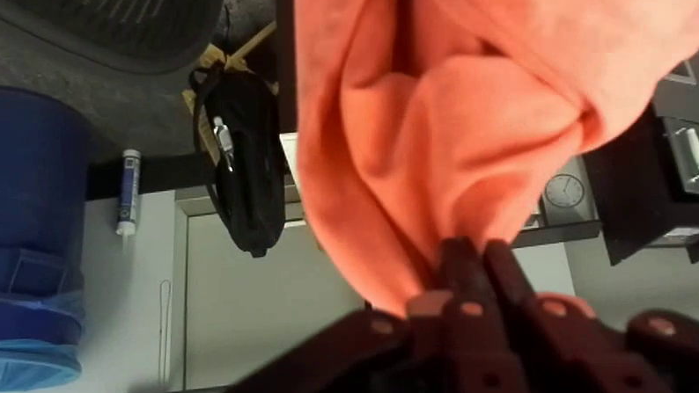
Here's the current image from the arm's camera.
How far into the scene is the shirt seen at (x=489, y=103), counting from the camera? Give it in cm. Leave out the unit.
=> 15.6
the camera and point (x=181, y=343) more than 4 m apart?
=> No.
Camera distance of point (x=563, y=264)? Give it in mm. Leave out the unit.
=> 2254
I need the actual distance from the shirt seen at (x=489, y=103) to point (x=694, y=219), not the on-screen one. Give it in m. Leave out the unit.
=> 1.815
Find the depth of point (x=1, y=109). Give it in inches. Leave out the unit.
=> 79.1
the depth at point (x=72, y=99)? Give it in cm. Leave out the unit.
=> 213.1
